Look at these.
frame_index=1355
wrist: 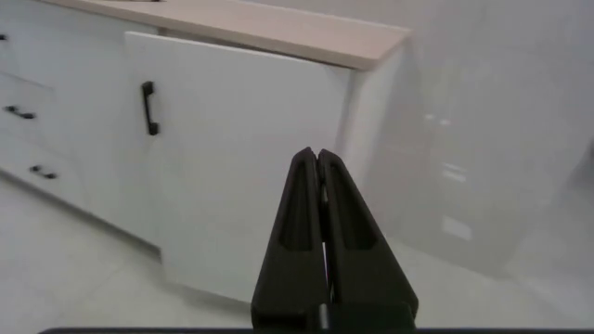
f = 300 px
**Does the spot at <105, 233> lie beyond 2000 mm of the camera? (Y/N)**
N.

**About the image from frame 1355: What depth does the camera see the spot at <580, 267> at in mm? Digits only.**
1113

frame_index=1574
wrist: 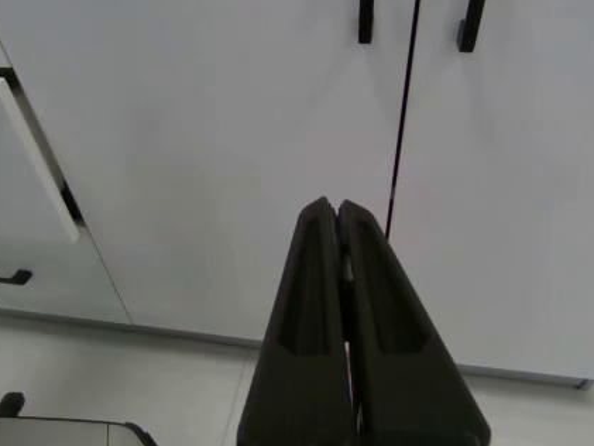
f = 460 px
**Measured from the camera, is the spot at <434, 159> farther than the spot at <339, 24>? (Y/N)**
Y.

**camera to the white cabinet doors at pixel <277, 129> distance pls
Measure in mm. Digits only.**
435

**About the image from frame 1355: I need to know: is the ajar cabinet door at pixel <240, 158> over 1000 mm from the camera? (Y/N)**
N.

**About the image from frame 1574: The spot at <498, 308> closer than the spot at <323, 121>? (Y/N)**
N.

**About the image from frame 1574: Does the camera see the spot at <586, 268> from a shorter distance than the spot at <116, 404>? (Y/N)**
Y.

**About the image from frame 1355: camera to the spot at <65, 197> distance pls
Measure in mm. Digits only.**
1148

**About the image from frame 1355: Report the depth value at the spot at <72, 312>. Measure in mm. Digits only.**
831

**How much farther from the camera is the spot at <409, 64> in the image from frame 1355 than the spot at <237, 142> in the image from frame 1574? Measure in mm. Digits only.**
426

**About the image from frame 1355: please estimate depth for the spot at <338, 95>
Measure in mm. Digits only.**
447

